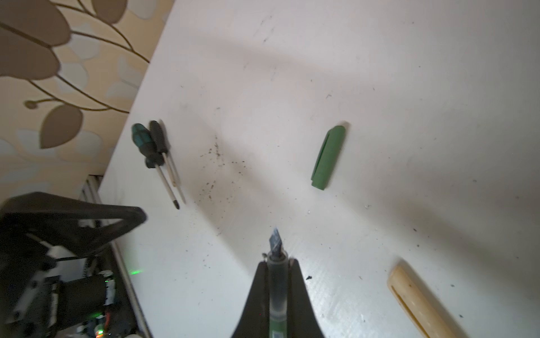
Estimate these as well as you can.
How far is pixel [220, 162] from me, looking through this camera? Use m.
0.262 m
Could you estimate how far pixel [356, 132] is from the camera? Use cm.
17.6 cm
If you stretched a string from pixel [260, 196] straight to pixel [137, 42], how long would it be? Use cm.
50.6 cm
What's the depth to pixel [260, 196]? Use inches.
8.6 in
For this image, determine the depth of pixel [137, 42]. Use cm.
45.8 cm
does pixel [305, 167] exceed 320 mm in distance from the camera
no
